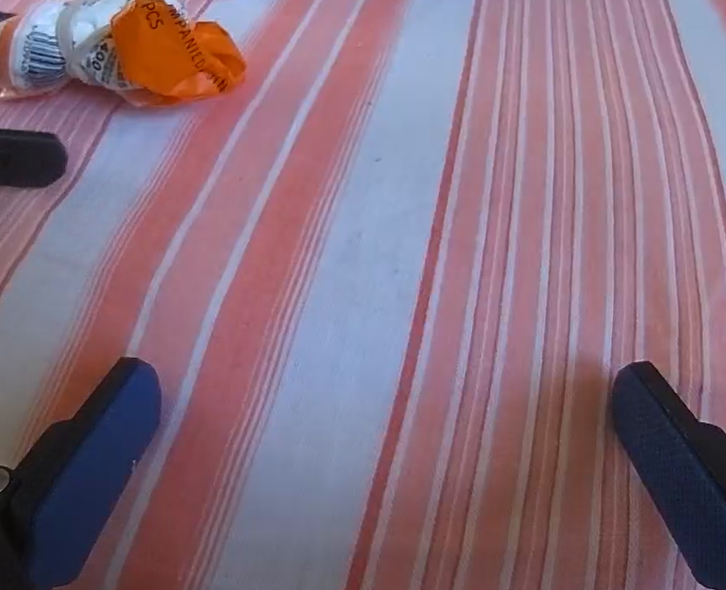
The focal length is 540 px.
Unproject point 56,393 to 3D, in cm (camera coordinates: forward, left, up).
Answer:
(11.5, 7.5, -2.7)

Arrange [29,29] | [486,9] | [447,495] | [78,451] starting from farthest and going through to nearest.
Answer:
[486,9] > [29,29] > [447,495] > [78,451]

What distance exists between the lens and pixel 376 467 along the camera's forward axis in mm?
106

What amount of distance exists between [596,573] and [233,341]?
9.4 cm

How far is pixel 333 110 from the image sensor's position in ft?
0.503

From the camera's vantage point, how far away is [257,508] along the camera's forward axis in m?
0.103

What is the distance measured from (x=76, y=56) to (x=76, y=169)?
0.117 feet

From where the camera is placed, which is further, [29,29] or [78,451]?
[29,29]

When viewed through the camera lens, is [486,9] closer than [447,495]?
No

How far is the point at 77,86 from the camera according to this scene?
167mm

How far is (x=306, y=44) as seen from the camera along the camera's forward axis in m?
0.170

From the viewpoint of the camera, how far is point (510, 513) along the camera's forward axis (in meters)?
0.099

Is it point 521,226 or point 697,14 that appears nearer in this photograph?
point 521,226

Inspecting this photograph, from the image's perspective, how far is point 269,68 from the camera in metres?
0.165

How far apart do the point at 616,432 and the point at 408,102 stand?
0.355 ft

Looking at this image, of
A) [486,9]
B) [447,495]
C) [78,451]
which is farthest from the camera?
[486,9]

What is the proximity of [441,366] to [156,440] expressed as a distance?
65 millimetres

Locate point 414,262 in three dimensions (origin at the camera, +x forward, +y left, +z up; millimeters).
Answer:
(127, -12, 8)

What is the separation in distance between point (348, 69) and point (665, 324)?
0.122 meters

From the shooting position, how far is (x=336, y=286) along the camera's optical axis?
126 mm

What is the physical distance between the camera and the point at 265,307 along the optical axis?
0.408 ft

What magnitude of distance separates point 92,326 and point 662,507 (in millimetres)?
133

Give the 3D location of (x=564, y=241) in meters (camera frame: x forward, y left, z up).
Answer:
(0.123, -0.049, 0.012)
